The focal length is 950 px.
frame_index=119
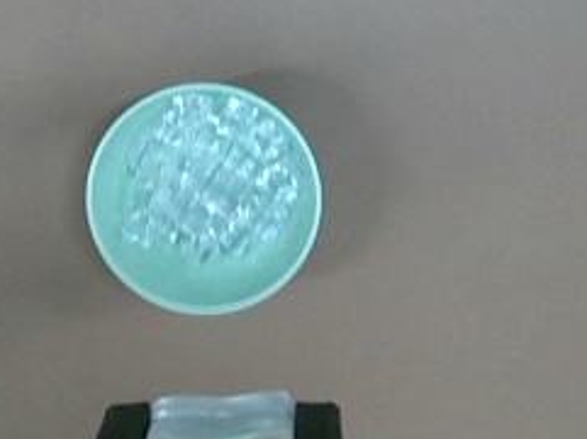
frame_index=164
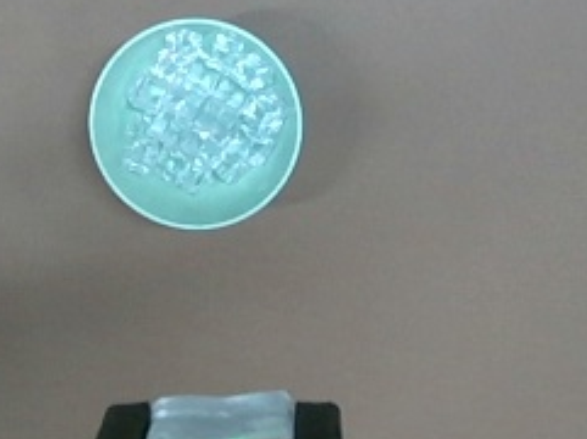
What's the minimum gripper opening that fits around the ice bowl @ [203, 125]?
13.7 centimeters
